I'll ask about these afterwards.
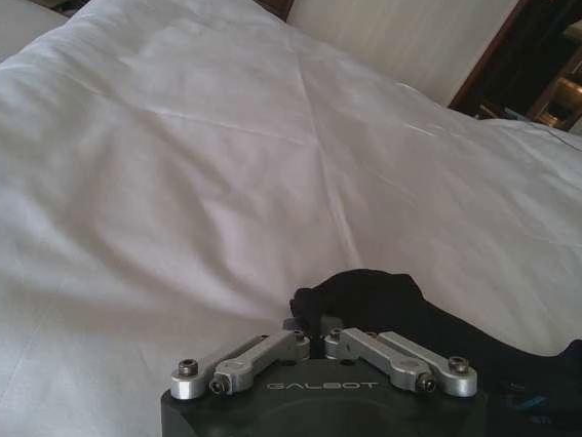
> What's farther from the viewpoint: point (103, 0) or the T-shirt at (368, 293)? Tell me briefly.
That would be point (103, 0).
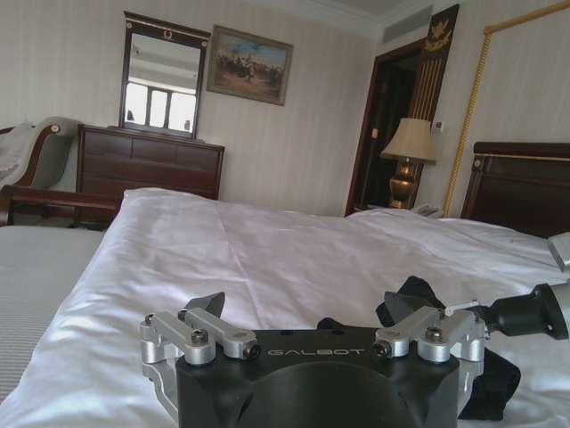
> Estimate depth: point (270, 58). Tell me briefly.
It's about 3561 mm away.
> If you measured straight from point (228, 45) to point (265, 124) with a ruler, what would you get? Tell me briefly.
That's roughly 837 mm.
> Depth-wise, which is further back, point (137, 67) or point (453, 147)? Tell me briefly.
Point (137, 67) lies farther out.
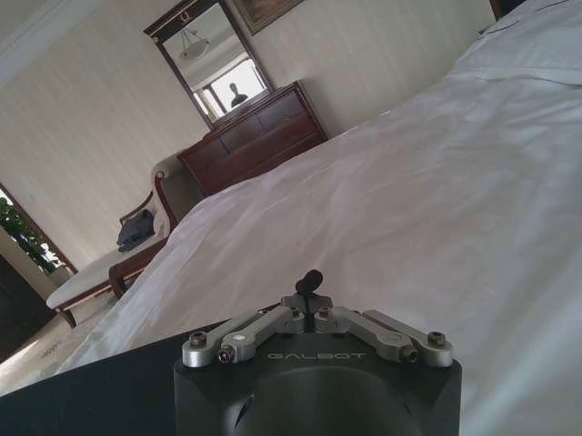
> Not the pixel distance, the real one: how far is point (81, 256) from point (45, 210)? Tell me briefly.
Somewhere around 639 mm.
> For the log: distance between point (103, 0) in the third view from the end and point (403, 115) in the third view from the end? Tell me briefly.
536 mm or so.
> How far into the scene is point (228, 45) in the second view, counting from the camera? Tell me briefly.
Approximately 3414 mm.
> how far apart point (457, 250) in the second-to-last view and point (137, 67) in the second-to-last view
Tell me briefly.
About 3134 mm, straight-line.
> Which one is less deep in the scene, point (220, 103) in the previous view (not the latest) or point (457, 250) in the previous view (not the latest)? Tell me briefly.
Point (457, 250) in the previous view (not the latest) is closer to the camera.
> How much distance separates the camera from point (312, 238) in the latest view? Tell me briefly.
588 mm from the camera.
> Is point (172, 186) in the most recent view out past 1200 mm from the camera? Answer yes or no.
yes
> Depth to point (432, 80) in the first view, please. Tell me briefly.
Around 3271 mm.
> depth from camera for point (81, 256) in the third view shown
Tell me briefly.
Approximately 4090 mm.
